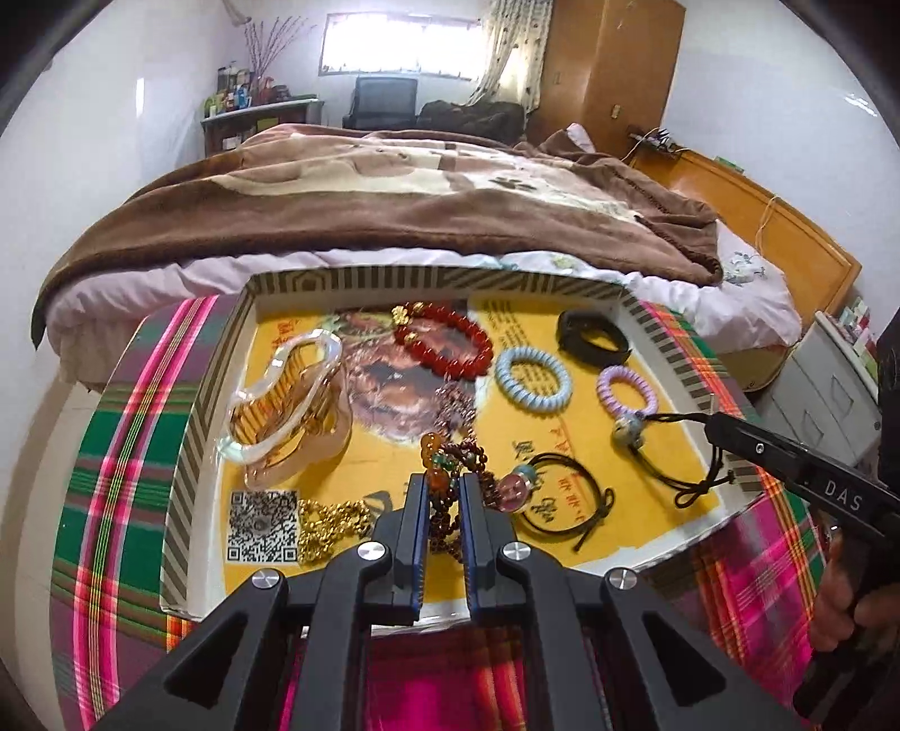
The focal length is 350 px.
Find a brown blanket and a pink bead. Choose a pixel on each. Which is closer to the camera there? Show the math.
Brown blanket: pixel (298, 186), depth ≈ 55.1 cm
Pink bead: pixel (513, 488), depth ≈ 15.8 cm
Comparison: 15.8 < 55.1
Closer: pink bead
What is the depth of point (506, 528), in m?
0.090
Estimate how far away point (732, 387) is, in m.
0.273
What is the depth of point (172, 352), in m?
0.203
